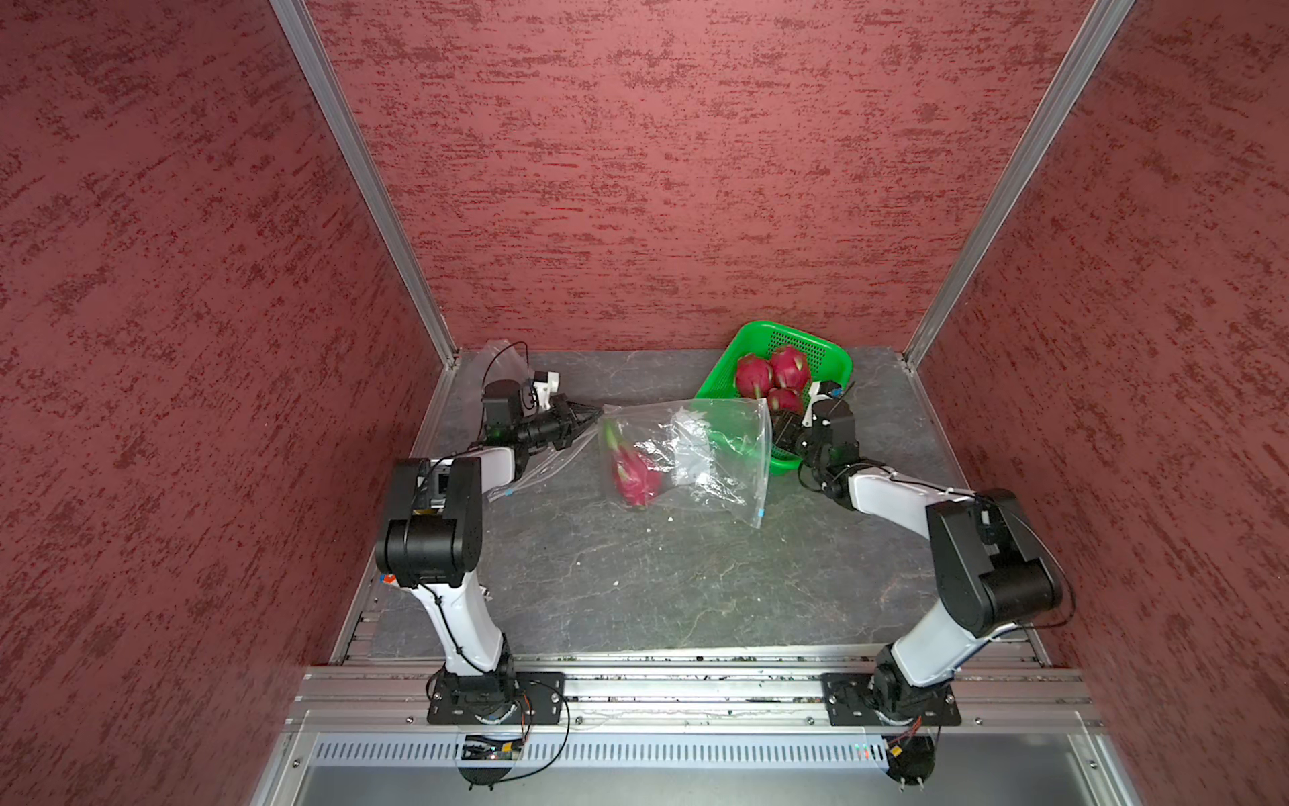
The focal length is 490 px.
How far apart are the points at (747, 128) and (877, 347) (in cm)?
67.2
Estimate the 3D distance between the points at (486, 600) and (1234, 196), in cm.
117.6
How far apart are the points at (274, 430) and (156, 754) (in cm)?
38.8
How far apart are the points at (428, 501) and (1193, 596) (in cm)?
95.3
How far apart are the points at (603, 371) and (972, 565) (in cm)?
88.4
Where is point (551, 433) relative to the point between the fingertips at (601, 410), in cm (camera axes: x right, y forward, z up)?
-8.0, -7.6, -3.9
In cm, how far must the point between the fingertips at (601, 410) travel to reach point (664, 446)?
15.0
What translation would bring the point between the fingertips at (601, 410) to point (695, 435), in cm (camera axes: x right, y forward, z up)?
17.5, -8.2, -4.2
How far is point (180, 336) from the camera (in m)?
0.567
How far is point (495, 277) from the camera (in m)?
1.091
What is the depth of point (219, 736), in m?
0.619
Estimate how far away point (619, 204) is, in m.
0.953
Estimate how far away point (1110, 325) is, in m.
0.732
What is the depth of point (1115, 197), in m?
0.720
